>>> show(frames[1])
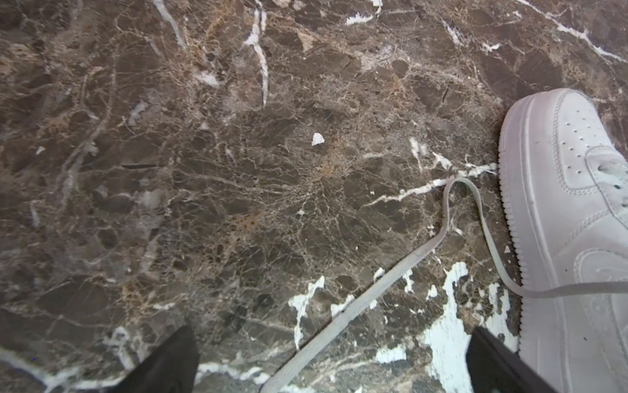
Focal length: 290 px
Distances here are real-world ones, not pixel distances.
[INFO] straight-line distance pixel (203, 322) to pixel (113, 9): 0.19 meters
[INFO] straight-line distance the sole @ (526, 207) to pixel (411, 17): 0.19 meters
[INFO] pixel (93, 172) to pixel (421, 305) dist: 0.23 meters
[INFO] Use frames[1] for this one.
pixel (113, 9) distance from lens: 0.18 meters
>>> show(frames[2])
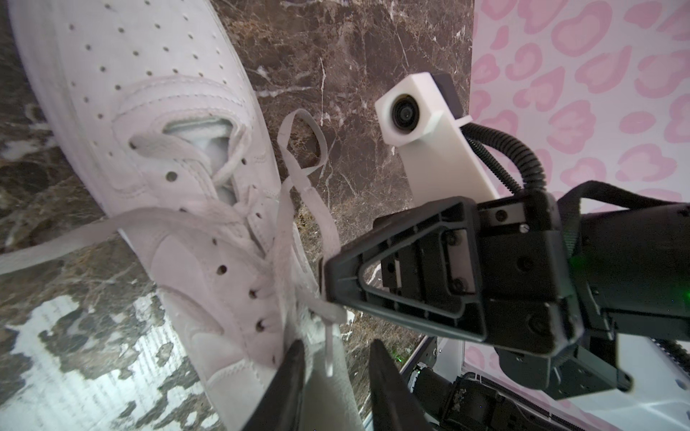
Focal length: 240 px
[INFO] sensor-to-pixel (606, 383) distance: 0.16 meters
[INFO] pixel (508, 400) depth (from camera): 0.35 meters
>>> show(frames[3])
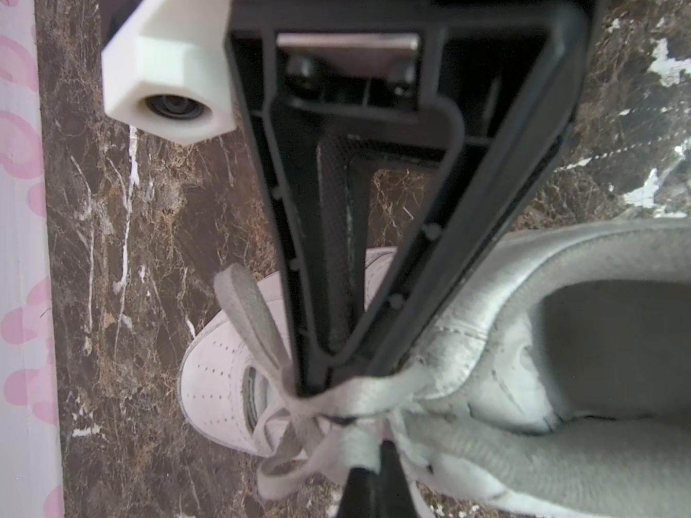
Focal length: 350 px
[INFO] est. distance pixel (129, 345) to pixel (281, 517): 0.18 meters
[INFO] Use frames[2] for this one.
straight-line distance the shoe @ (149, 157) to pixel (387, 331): 0.38 meters
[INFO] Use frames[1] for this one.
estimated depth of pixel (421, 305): 0.22 meters
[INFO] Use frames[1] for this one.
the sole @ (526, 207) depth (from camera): 0.23 meters
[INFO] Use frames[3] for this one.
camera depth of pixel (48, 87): 0.35 meters
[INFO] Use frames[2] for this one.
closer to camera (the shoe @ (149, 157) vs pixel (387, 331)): the shoe @ (149, 157)
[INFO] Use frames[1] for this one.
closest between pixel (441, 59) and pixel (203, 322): pixel (203, 322)
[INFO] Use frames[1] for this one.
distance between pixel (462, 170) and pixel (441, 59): 0.10 meters
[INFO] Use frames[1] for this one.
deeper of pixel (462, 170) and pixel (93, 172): pixel (462, 170)
